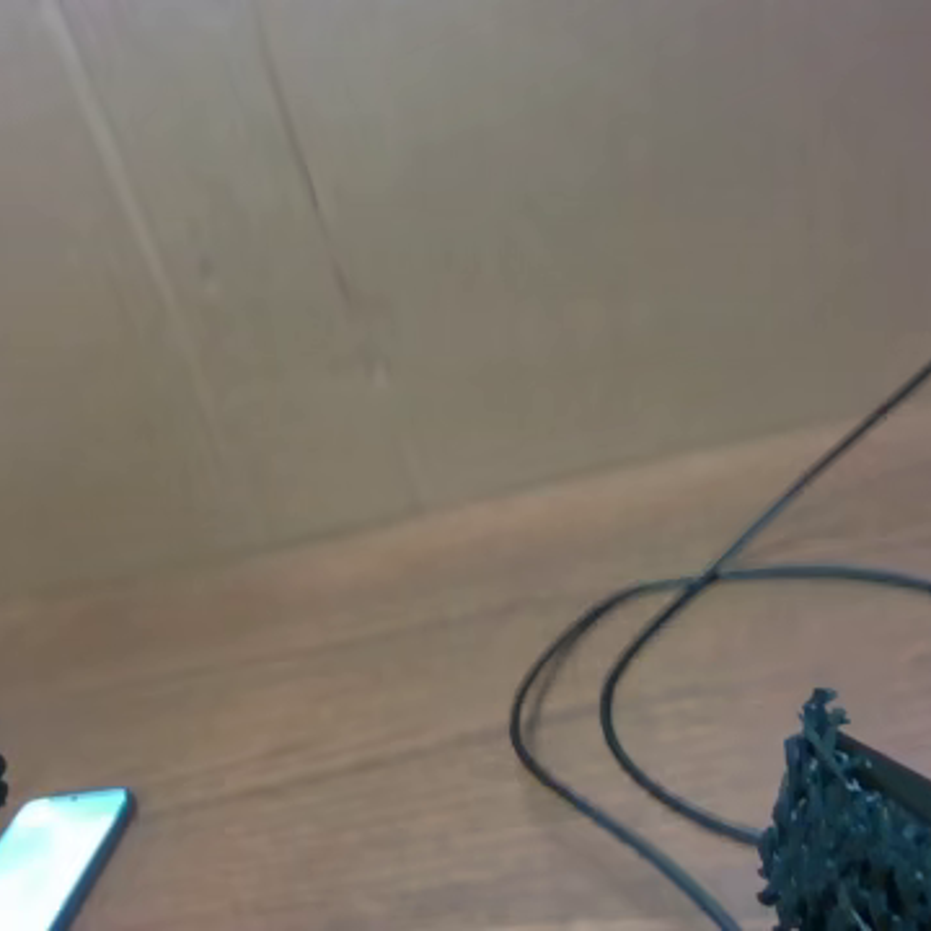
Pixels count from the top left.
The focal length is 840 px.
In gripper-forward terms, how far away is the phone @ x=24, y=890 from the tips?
21.1 centimetres ahead.

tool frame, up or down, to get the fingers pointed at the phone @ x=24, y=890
Go down.

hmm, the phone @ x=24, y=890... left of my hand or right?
Going by the photo, left.

